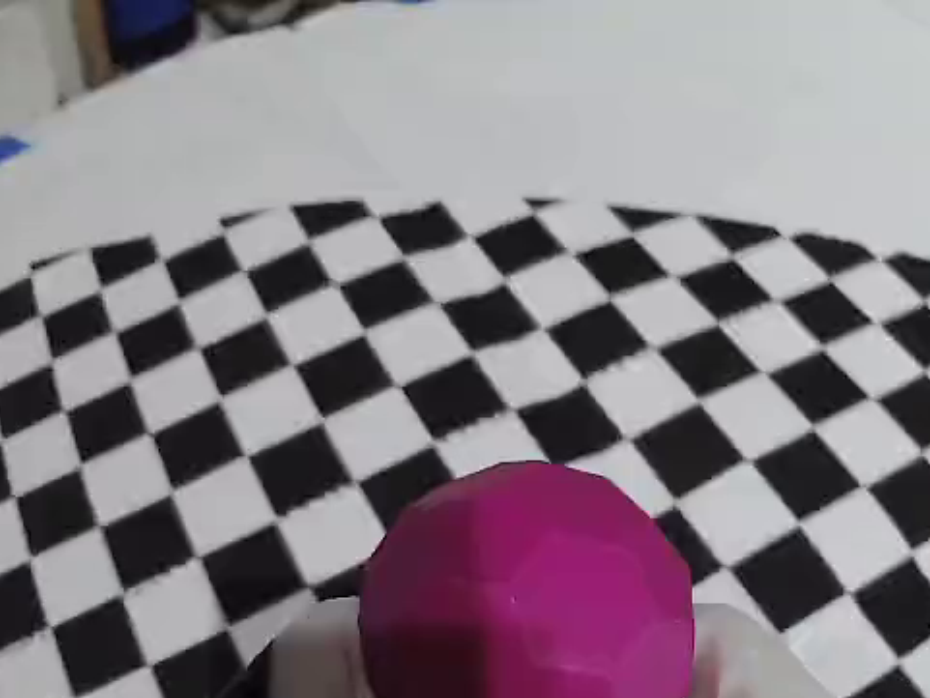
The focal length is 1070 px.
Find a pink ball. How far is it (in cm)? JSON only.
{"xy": [530, 619], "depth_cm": 10.4}
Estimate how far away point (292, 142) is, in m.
0.312
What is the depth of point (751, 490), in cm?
24.2
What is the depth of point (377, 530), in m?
0.230
